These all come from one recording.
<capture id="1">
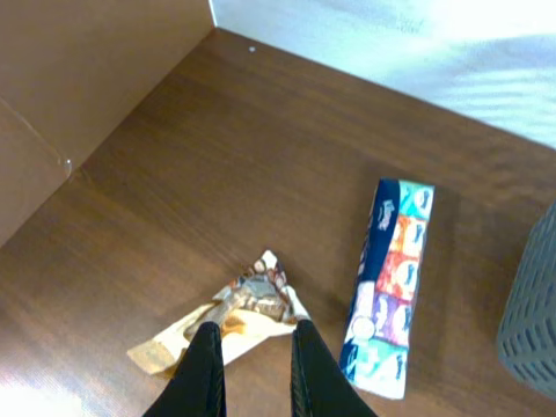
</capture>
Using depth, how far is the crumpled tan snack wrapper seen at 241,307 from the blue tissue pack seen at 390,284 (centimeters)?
~18.1 cm

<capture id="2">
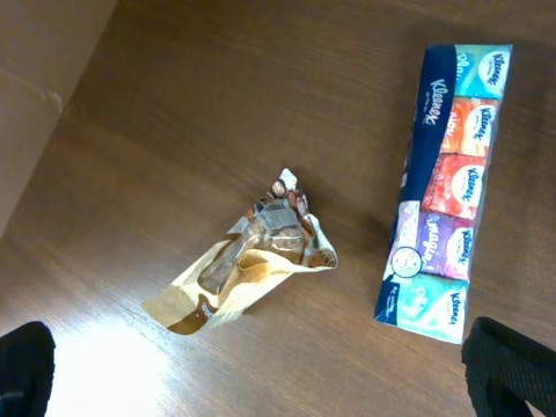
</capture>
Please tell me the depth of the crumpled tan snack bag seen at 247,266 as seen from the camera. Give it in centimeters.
~39.6 cm

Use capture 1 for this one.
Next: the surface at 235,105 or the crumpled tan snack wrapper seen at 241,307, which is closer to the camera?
the crumpled tan snack wrapper seen at 241,307

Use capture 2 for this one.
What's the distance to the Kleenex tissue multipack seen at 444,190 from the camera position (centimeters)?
~33.0 cm

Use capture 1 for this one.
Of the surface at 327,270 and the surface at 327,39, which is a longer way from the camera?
the surface at 327,39

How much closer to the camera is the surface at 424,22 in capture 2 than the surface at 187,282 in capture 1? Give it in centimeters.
11.1 cm

